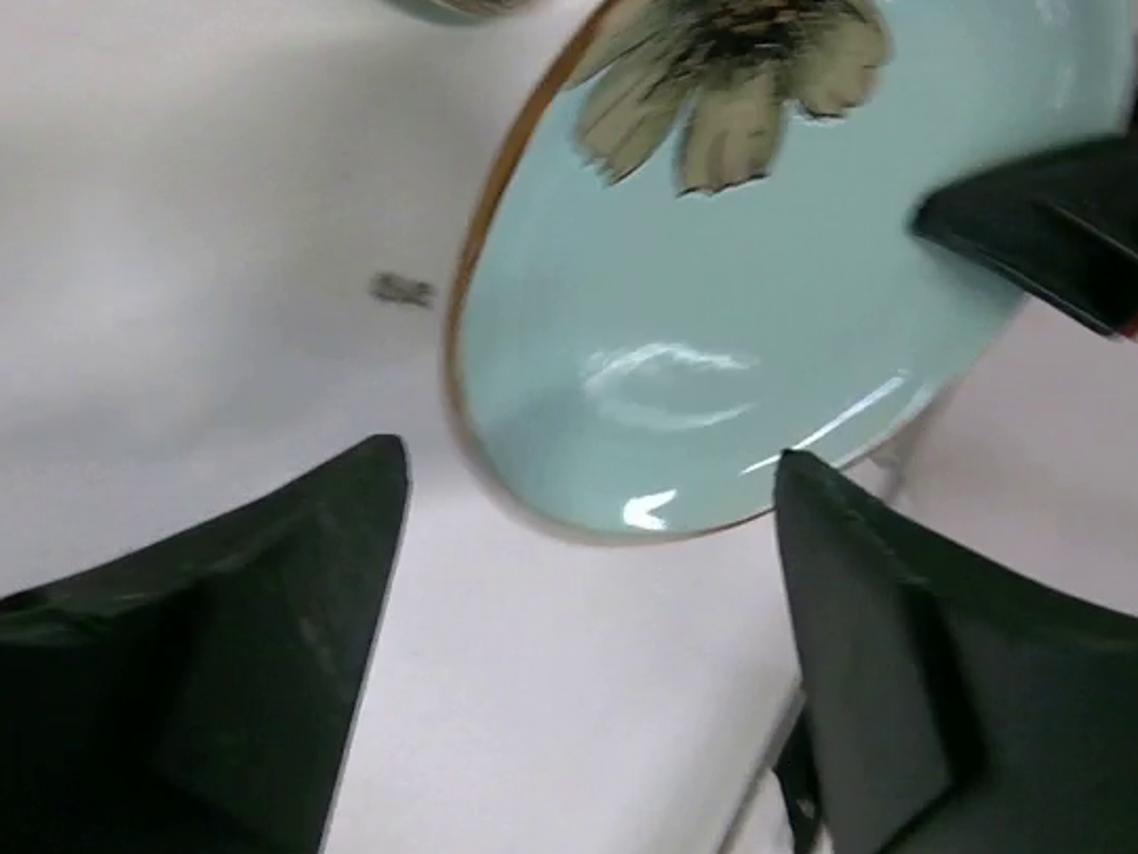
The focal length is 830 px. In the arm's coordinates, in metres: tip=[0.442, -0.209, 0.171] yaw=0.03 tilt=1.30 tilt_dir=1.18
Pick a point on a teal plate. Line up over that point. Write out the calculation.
Teal plate: at (696, 287)
Going straight down, the gripper lands at: (163, 481)
Offset right in the picture: about 0.048 m
Offset up in the picture: about 0.045 m
Picture right, in the arm's axes = (cos(yaw), sin(yaw)) = (cos(0.03), sin(0.03)) = (1.000, 0.030)
Picture up, in the arm's axes = (-sin(yaw), cos(yaw)) = (-0.030, 1.000)
Move = offset right * picture right + offset up * picture up = 0.048 * (1.000, 0.030) + 0.045 * (-0.030, 1.000) = (0.047, 0.046) m
Target = tip + move = (0.442, -0.209) + (0.047, 0.046) = (0.489, -0.163) m
Length of the move = sqrt(0.047^2 + 0.046^2) = 0.066 m
Lined up already (within 0.02 m)? 0.066 >= 0.02, so no
